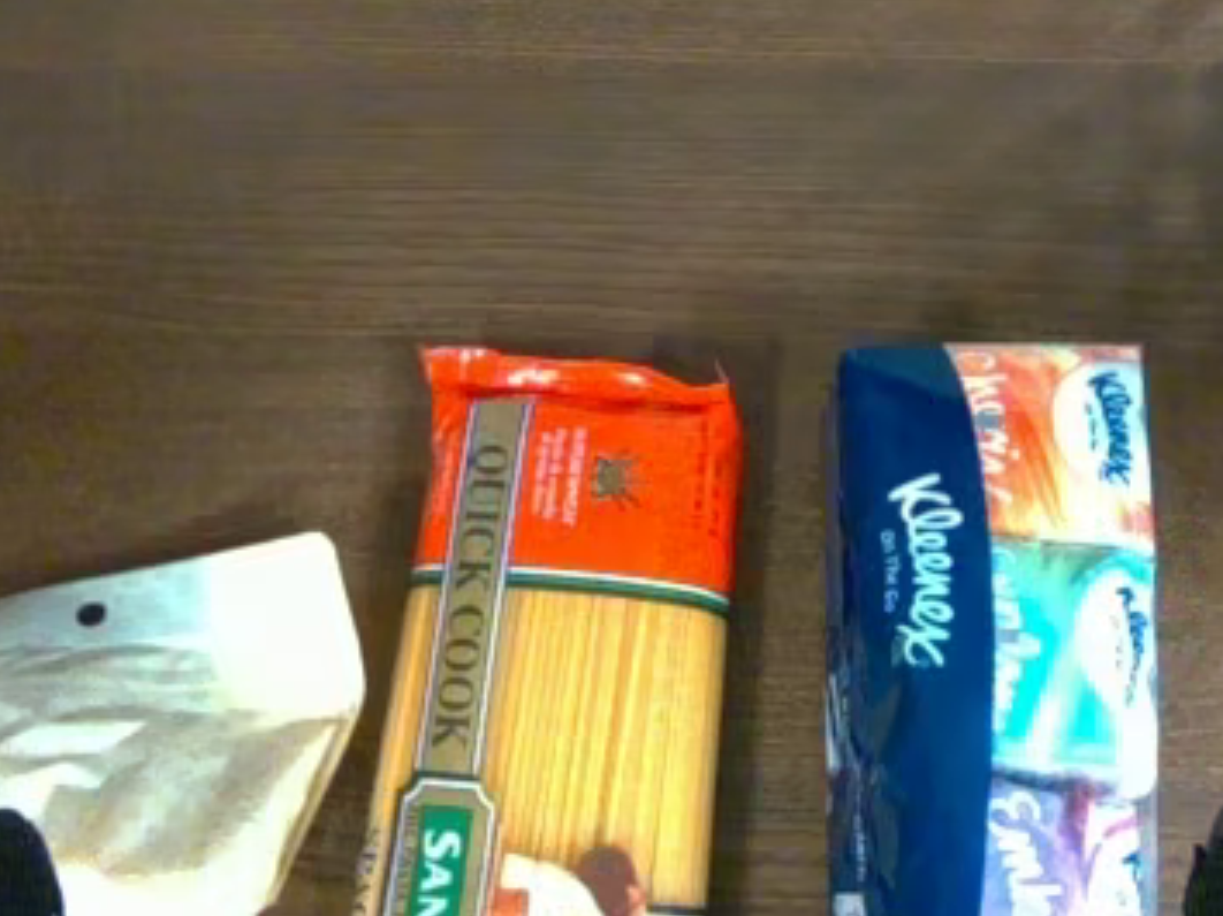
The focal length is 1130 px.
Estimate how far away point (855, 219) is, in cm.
35.7
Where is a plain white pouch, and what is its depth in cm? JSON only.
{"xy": [126, 703], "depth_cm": 29.0}
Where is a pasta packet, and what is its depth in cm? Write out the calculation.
Position in the image: (540, 817)
Endpoints: (390, 720), (713, 749)
Size in pixels = √((713 − 390)² + (749 − 720)²) = 324 px
Physical size ≈ 8.0 cm
Depth = focal length × physical size ÷ size in pixels = 1130 × 8.0 ÷ 324 = 27.9 cm
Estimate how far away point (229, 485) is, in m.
0.337
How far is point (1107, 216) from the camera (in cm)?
35.1
